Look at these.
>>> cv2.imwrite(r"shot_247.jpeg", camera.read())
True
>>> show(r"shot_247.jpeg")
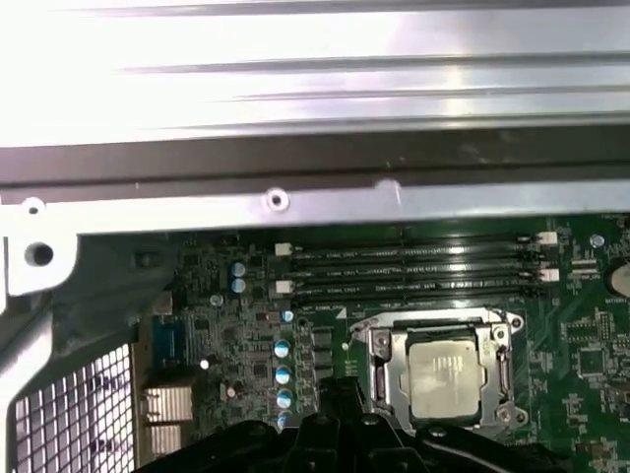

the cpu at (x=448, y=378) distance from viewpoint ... 220 mm
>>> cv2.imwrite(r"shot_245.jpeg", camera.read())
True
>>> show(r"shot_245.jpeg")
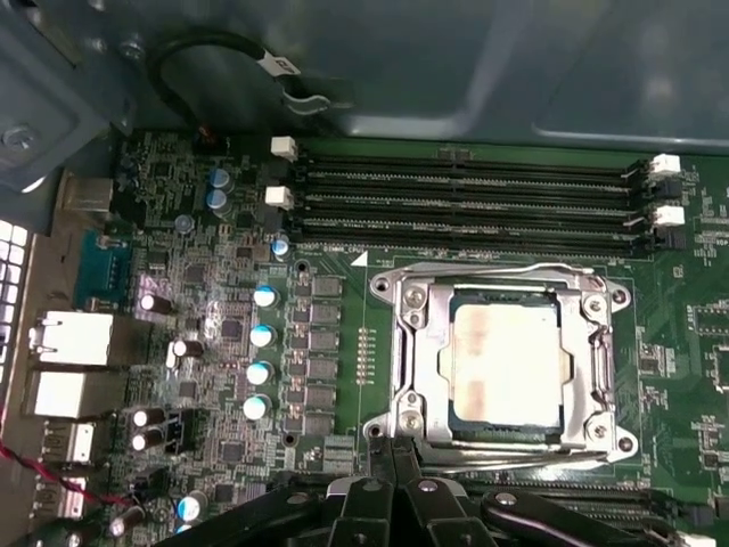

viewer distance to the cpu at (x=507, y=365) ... 166 mm
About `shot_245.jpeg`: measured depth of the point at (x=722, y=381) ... 173 mm
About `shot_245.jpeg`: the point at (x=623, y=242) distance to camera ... 179 mm
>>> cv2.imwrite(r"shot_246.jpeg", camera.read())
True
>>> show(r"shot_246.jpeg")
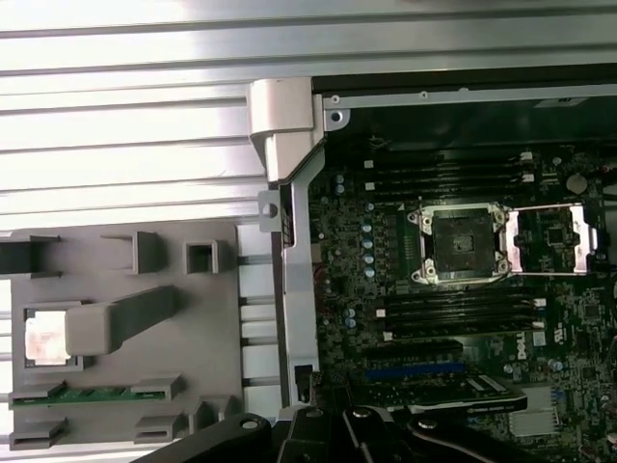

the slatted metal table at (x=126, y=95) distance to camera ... 380 mm
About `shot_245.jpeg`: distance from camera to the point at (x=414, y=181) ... 184 mm
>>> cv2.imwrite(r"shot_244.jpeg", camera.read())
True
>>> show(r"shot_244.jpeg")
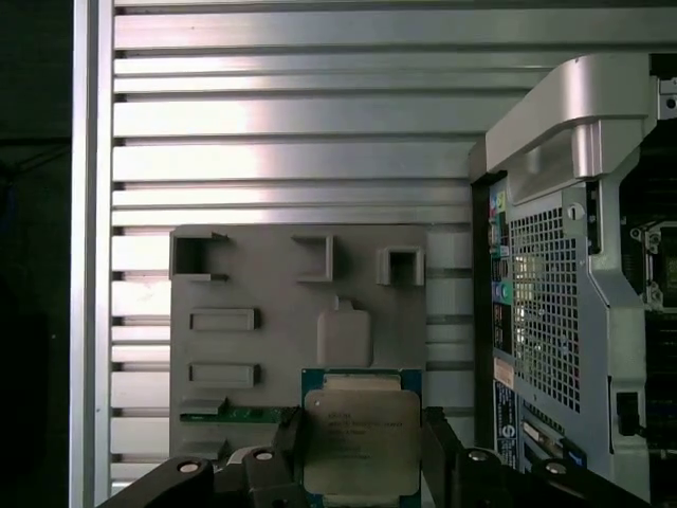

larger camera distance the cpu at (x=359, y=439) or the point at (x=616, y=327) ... the point at (x=616, y=327)
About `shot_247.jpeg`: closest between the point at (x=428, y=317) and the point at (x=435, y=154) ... the point at (x=435, y=154)
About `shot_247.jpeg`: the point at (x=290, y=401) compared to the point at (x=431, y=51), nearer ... the point at (x=290, y=401)
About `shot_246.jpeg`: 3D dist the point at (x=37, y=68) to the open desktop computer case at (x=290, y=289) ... 371 mm
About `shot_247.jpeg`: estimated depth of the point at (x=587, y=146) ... 80 mm
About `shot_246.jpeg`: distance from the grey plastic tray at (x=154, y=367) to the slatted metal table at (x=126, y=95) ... 269 mm
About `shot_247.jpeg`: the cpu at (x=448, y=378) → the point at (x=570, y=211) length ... 165 mm
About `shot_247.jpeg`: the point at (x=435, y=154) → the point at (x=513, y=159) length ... 16 mm
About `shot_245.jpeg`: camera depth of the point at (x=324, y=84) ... 162 mm
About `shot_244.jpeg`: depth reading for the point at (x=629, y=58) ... 193 mm
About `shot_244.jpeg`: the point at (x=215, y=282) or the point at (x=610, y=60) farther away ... the point at (x=215, y=282)
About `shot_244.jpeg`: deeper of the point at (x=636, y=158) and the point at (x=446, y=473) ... the point at (x=636, y=158)
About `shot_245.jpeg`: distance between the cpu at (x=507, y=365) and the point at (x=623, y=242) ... 70 mm
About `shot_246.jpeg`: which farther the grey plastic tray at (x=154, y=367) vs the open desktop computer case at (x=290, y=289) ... the grey plastic tray
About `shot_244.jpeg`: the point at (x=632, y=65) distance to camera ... 193 mm
